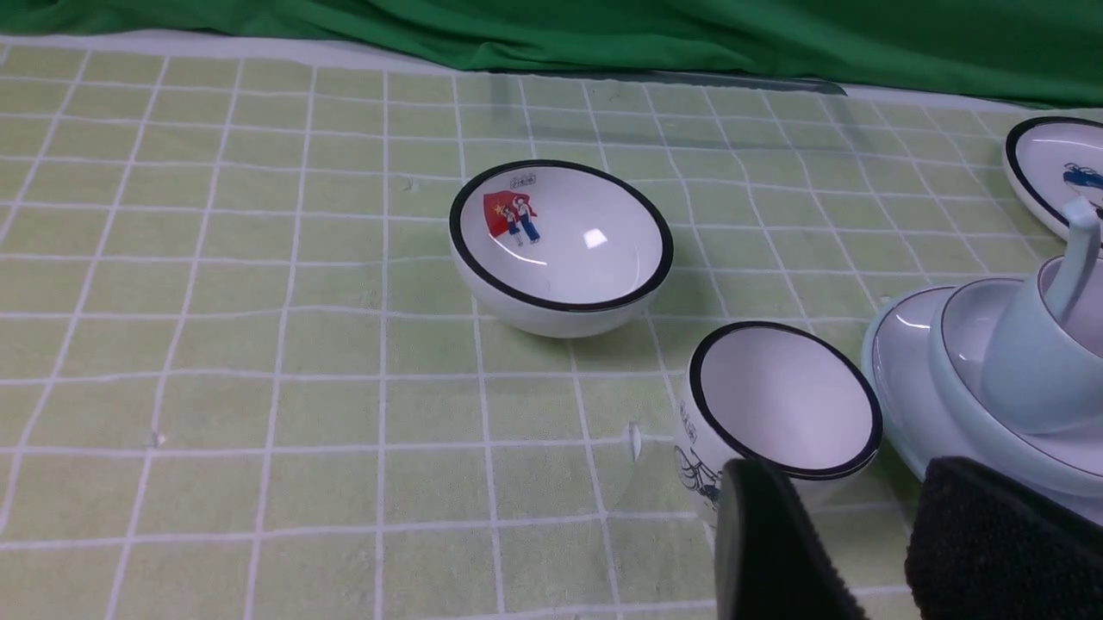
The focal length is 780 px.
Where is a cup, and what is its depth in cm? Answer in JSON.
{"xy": [779, 406], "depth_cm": 33.3}
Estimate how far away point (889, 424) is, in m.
0.374
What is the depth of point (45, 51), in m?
0.496
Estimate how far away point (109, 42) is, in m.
0.512
